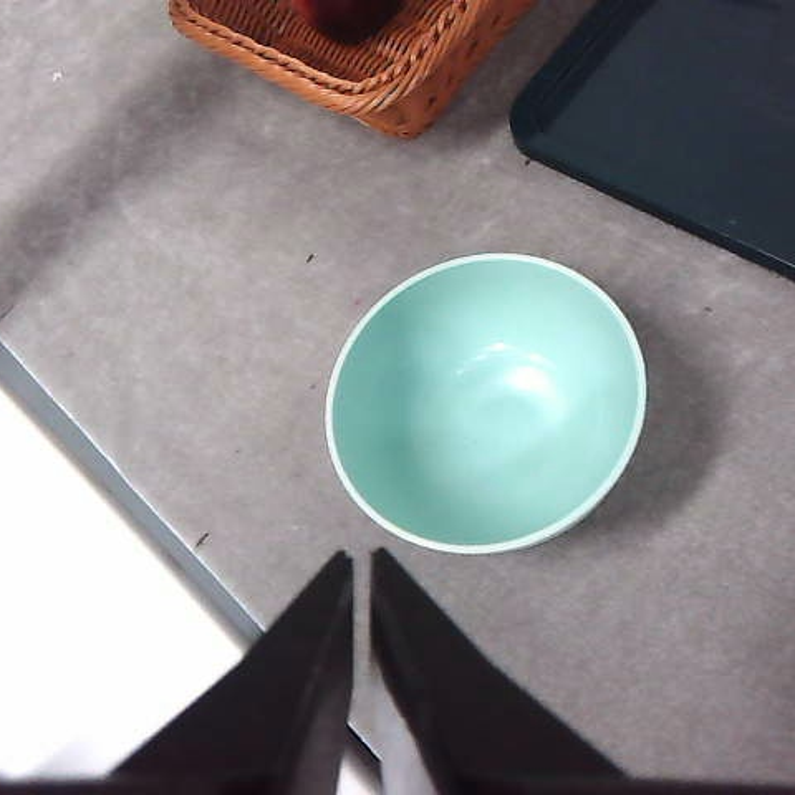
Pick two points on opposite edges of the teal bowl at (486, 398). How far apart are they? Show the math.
Actual size ≈ 11.3 cm
Opposite edges: (327, 403), (645, 403)
Size in the image = 645 − 327 = 318 px
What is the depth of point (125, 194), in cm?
47.9
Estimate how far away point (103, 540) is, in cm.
38.3
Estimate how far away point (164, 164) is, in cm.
47.6
